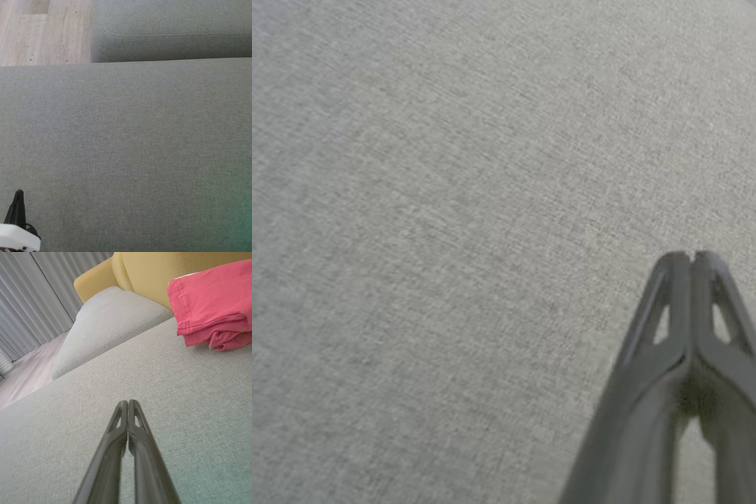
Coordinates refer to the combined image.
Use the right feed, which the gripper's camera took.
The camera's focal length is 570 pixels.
the wide grey cushion seen at (x=293, y=183) z-depth (inches):
7
the spot at (x=721, y=51) z-depth (inches):
12
the spot at (x=318, y=392) z-depth (inches):
6
the spot at (x=326, y=225) z-depth (inches):
7
the spot at (x=510, y=336) z-depth (inches):
7
the spot at (x=534, y=232) z-depth (inches):
7
